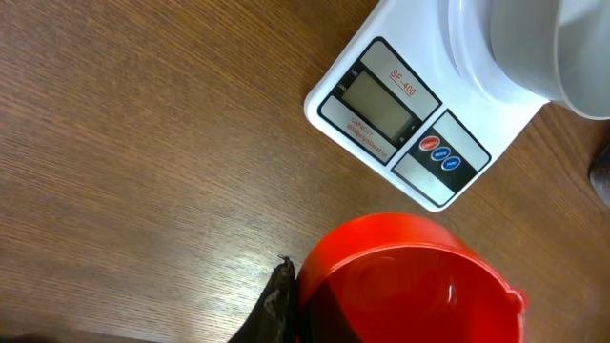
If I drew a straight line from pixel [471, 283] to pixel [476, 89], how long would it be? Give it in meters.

approximately 0.14 m

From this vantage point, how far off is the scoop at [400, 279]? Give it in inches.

approximately 4 in

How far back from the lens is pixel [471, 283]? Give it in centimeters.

approximately 10 cm

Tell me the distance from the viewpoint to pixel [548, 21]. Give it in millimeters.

approximately 130 mm

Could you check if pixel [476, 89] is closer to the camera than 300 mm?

yes

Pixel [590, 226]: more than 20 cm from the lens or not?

yes

